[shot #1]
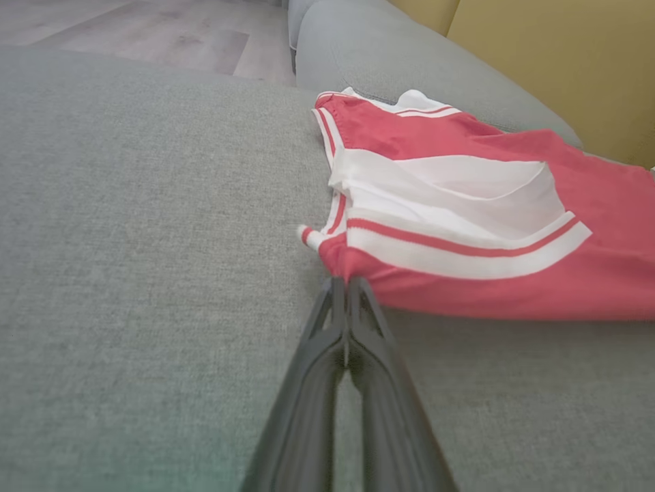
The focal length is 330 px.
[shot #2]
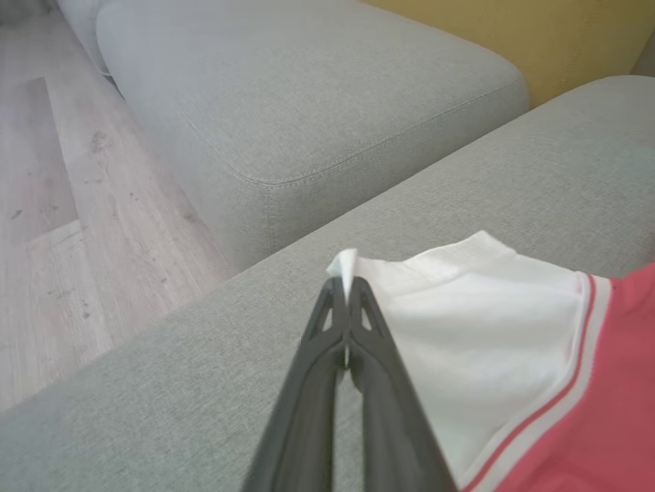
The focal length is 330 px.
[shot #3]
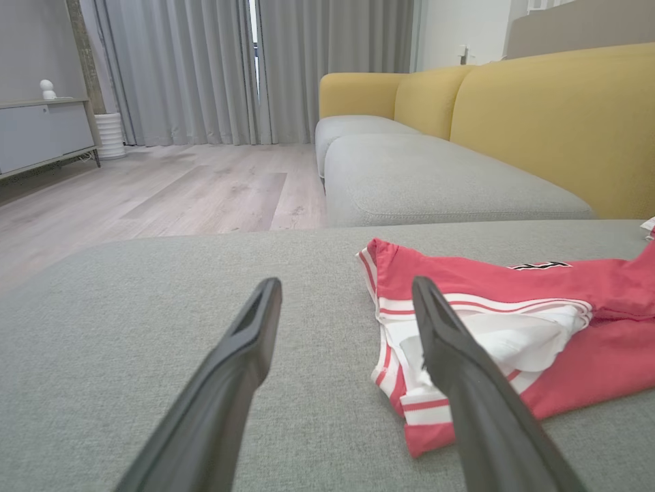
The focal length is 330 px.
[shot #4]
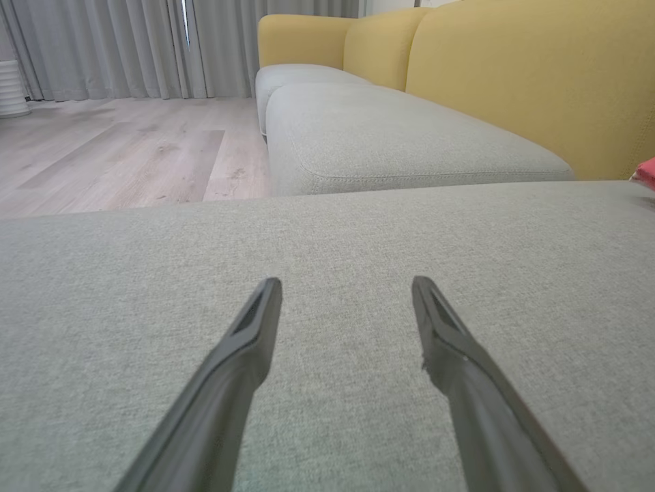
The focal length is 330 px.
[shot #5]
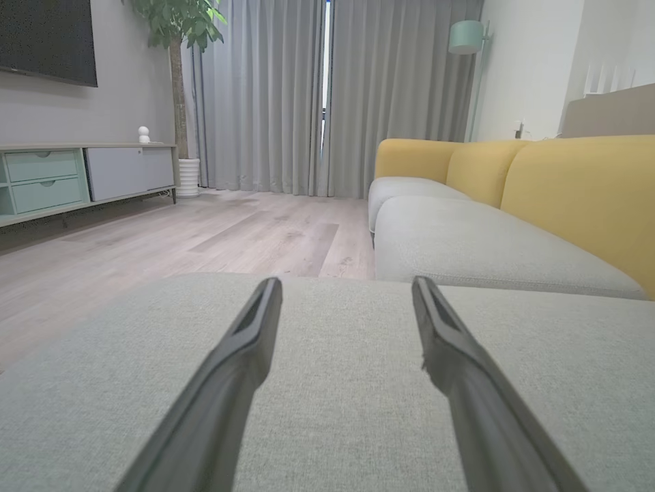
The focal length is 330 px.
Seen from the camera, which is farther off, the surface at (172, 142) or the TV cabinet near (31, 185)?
The surface at (172, 142)

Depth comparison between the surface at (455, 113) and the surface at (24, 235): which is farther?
The surface at (455, 113)

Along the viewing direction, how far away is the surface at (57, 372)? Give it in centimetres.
30.3 cm

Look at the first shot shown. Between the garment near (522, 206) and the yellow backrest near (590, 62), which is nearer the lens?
The garment

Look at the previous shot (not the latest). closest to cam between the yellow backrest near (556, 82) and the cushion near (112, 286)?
The cushion

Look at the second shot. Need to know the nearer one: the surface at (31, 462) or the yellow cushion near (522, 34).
The surface at (31, 462)

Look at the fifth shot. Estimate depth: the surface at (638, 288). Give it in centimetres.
66.6 cm

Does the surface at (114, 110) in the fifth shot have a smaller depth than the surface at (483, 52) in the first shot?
No

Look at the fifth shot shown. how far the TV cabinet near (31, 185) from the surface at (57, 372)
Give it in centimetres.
187.6 cm

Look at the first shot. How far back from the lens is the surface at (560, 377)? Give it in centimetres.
14.3 cm

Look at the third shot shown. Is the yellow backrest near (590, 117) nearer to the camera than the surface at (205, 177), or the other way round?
The yellow backrest near (590, 117)

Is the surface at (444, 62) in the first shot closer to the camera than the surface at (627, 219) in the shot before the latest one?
No

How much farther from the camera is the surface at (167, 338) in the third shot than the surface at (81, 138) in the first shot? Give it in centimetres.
6.8 cm

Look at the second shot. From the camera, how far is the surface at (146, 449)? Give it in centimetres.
18.0 cm

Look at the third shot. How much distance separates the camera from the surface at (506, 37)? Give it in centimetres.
164.6 cm

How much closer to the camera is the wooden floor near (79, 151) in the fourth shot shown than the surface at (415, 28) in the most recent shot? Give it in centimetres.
160.8 cm

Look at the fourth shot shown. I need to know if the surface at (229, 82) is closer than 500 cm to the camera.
Yes

